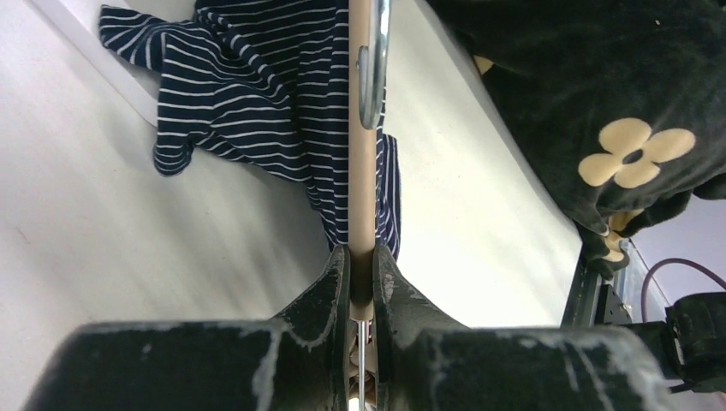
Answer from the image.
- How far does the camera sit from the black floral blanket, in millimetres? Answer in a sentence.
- Its depth is about 397 mm.
